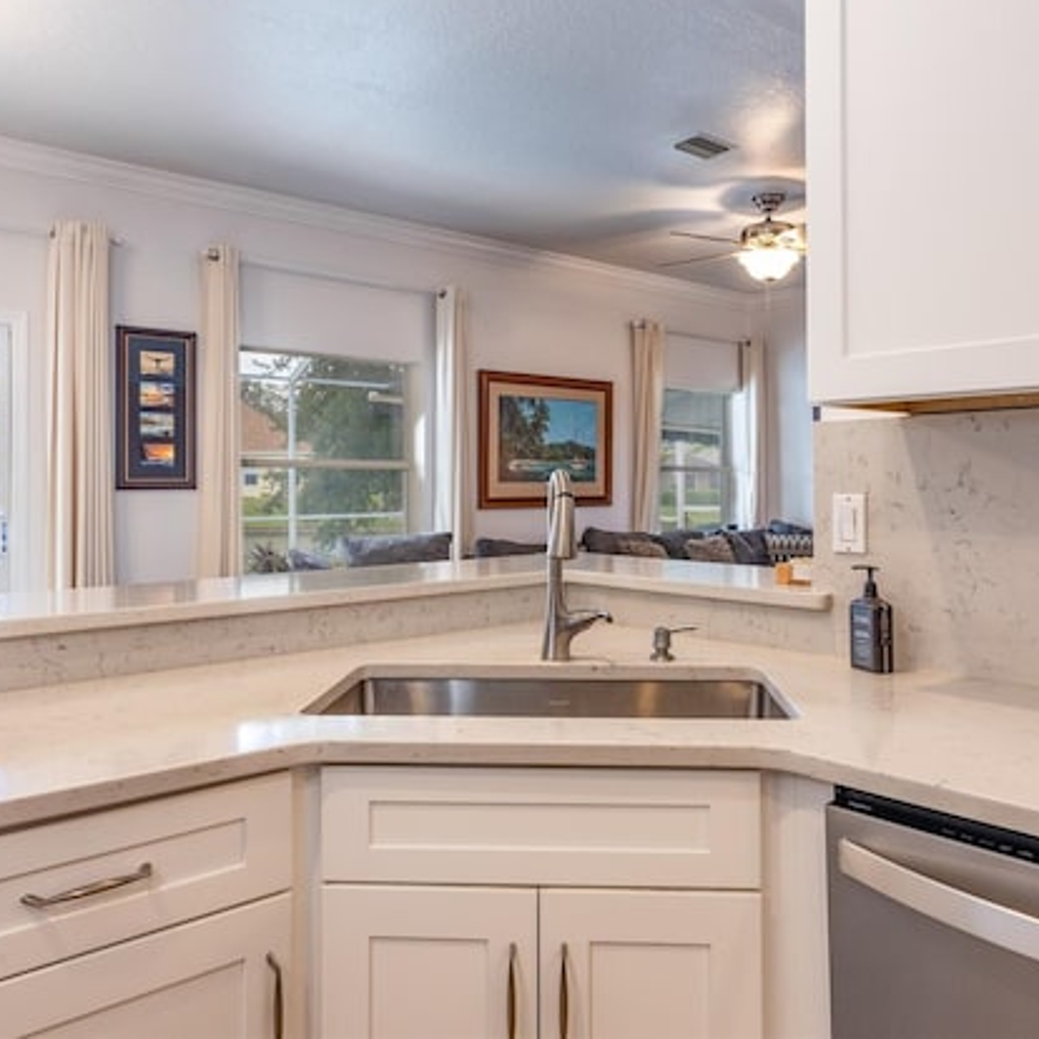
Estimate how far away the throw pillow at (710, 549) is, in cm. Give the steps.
Endpoints: (685, 547), (734, 551)
Physical span ≈ 27.2 cm
Span in pixels = √((734 - 685)² + (551 - 547)²) = 49 px
Focal length ≈ 900 px
Depth = focal length × physical span / span in pixels = 900 × 27.2 / 49 = 499.6 cm
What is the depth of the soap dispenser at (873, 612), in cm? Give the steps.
Endpoints: (871, 565), (871, 672)
Physical span ≈ 19.6 cm
Span in pixels = 672 - 565 = 107 px
Depth = focal length × physical span / span in pixels = 900 × 19.6 / 107 = 164.9 cm
